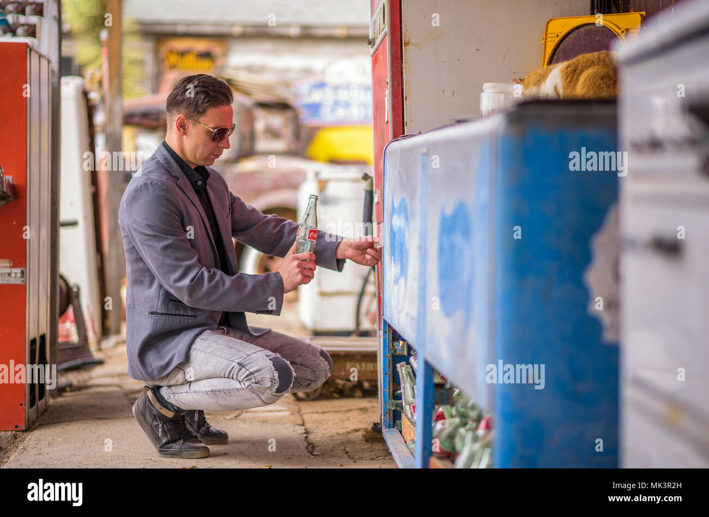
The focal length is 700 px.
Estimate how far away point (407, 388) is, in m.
3.211
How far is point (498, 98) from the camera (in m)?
2.578
